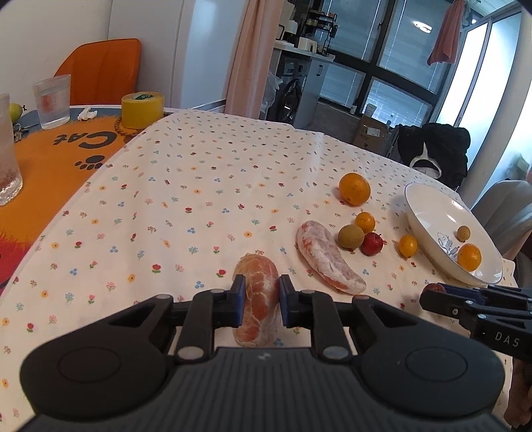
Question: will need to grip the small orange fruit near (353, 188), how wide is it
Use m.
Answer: 0.04m

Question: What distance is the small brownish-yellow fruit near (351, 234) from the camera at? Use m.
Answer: 0.24m

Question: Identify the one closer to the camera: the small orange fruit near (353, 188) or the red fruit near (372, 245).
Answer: the red fruit

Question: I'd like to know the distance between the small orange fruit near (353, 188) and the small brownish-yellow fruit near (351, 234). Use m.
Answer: 0.08m

